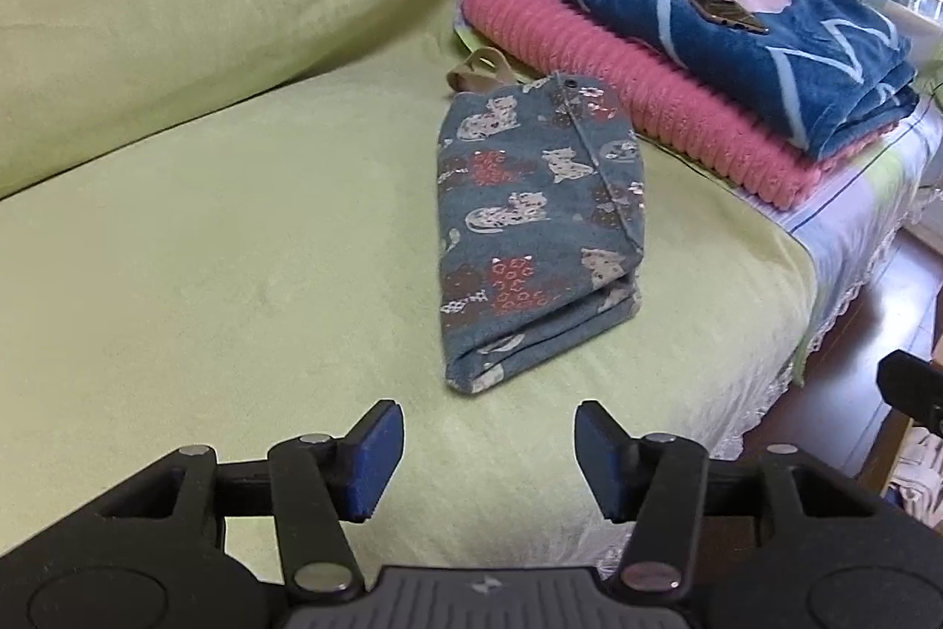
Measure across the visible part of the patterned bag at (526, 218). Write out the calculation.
Real size: about 13.8 cm
Endpoints: (440, 221), (644, 216)
Size in pixels = sqrt((644 - 440)^2 + (221 - 216)^2) = 204 px
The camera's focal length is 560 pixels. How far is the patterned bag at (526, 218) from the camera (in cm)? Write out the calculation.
Depth = focal length * real size / size in pixels = 560 * 13.8 / 204 = 37.9 cm
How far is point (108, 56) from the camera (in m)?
0.44
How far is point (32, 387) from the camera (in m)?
0.27
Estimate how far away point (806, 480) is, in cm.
8.3
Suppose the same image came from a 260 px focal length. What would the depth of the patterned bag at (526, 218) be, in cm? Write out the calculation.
Depth = focal length * real size / size in pixels = 260 * 13.8 / 204 = 17.6 cm
